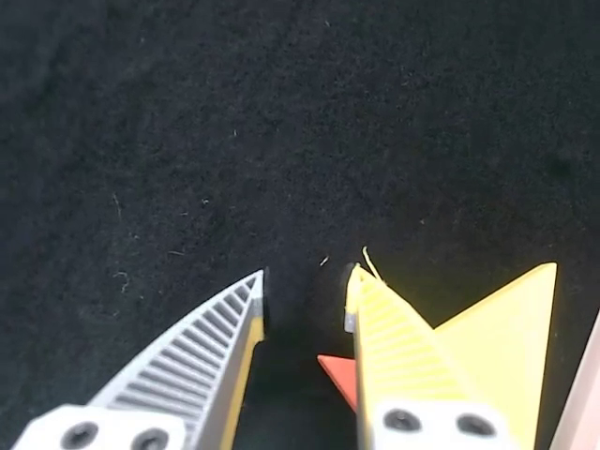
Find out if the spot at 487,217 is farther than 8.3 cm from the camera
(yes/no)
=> Yes.
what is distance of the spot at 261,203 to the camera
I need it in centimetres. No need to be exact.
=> 15 cm.
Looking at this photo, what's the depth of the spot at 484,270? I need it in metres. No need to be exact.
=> 0.16 m.
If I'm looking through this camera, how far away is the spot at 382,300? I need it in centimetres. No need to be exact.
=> 12 cm.
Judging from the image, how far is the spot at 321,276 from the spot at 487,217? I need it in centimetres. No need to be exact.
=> 7 cm.
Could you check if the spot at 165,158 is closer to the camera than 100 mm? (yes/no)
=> No.
